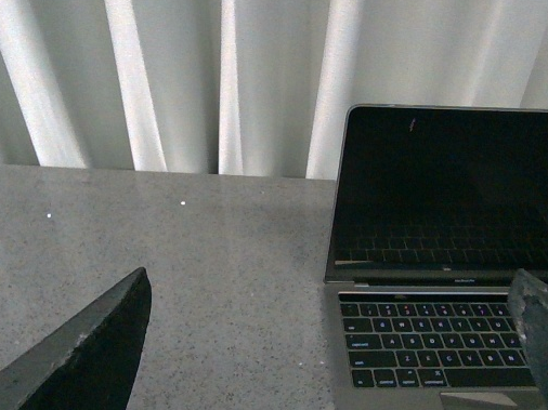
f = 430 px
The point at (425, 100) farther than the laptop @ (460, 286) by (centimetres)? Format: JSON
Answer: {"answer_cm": 13.7}
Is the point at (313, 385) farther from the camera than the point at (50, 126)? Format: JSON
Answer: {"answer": false}
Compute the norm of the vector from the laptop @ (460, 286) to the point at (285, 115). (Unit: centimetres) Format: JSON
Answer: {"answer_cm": 32.6}
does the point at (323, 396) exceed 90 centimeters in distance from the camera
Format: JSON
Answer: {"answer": false}
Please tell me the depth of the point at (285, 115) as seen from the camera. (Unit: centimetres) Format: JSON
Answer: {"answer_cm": 62.0}
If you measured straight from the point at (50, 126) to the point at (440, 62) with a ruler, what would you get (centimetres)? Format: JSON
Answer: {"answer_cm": 55.0}
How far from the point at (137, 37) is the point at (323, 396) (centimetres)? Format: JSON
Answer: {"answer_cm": 44.3}
